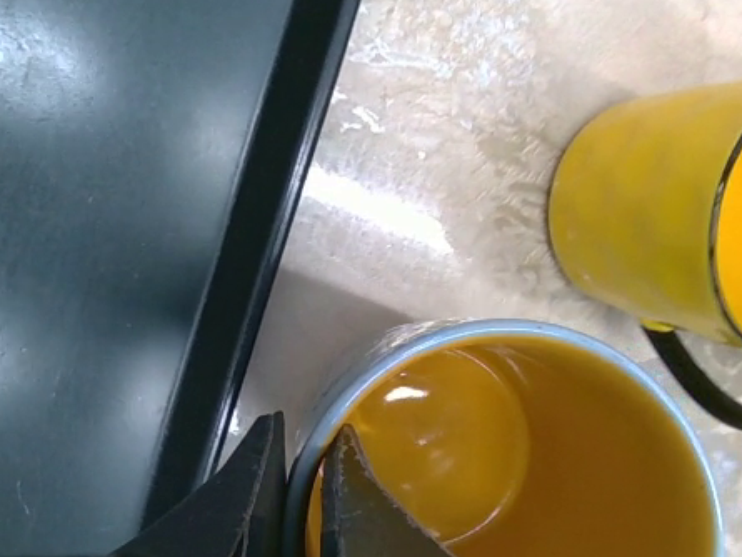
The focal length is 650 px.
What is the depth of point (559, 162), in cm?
25.7
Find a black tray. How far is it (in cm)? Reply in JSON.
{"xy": [54, 157], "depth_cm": 19.9}
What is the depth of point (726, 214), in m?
0.259
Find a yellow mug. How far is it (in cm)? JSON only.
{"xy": [709, 205], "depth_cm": 18.0}
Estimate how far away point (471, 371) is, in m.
0.178
